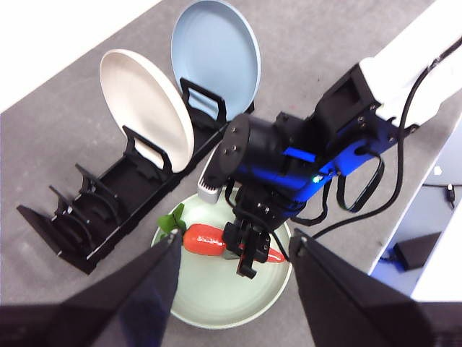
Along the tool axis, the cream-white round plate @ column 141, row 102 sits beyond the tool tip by 41 cm.
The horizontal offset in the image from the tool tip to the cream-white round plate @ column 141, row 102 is 15 cm left.
